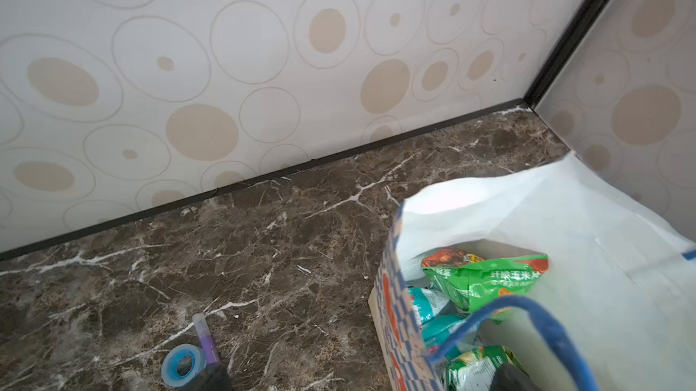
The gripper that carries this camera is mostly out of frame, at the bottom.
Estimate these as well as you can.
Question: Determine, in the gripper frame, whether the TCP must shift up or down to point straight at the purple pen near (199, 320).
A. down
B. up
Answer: A. down

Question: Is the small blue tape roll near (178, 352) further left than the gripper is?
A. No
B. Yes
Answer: B. Yes

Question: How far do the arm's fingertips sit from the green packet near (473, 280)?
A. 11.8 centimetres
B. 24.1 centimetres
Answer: B. 24.1 centimetres

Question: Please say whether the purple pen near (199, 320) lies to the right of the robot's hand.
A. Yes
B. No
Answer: B. No

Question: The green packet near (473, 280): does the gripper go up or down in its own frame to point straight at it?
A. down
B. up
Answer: A. down

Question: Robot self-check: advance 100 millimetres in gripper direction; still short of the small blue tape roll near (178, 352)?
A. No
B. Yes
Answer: B. Yes

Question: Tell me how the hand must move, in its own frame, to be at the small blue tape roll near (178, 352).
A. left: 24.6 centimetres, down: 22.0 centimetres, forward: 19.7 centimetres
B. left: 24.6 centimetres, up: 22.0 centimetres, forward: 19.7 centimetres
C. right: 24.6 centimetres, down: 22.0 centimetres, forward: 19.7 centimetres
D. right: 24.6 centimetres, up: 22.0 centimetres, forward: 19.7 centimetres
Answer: A. left: 24.6 centimetres, down: 22.0 centimetres, forward: 19.7 centimetres

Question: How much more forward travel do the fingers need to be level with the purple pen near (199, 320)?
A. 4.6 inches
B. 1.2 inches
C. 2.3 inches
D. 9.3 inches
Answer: D. 9.3 inches

